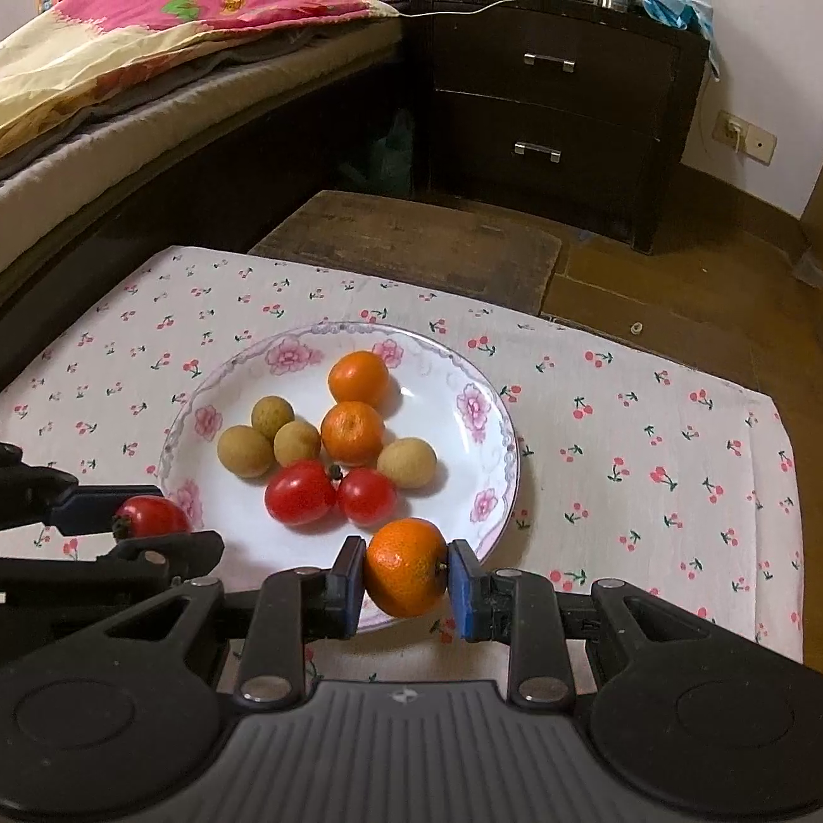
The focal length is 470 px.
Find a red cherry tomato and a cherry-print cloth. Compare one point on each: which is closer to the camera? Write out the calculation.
Red cherry tomato: at (299, 492), depth ~ 22.0 cm
Cherry-print cloth: at (658, 473), depth ~ 25.4 cm
Compare the depths: 22.0 < 25.4
Answer: red cherry tomato
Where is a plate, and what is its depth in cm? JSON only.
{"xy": [443, 401], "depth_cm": 27.1}
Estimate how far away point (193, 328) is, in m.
0.34
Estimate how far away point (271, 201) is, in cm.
57.1
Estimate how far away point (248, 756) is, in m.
0.04
